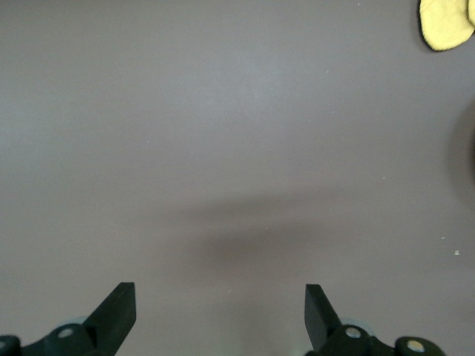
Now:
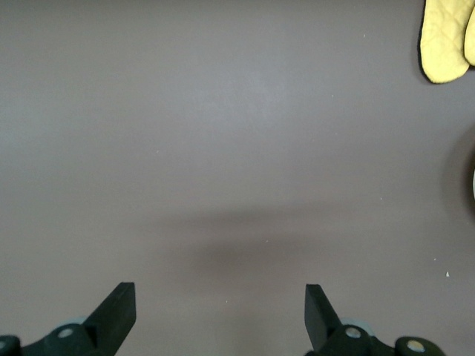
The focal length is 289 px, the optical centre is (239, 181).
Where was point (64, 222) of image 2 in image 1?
[60, 220]
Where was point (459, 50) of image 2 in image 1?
[463, 12]
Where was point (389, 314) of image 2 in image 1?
[397, 296]
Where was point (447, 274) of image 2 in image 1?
[457, 253]
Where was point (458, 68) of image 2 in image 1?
[462, 32]
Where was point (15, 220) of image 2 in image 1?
[10, 221]
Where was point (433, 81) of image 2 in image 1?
[434, 48]
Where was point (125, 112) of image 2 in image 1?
[111, 103]
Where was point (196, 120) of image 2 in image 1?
[185, 107]
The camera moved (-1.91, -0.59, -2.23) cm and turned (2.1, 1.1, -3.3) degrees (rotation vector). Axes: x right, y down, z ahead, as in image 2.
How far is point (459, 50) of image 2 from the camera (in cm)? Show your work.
In image 1: (463, 12)
Lens distortion: small
Corrected for the turn = (463, 12) rotated by (-2.1, -1.1, 3.3) degrees = (459, 41)
Parallax in y = 41 - 50 = -9 px, too small to triangulate
Estimated depth: about 55.3 cm
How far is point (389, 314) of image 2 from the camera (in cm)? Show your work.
In image 1: (397, 296)
Lens distortion: small
Corrected for the turn = (397, 296) rotated by (-2.1, -1.1, 3.3) degrees = (385, 316)
Parallax in x = 385 - 389 = -4 px, too small to triangulate
Estimated depth: about 62.7 cm
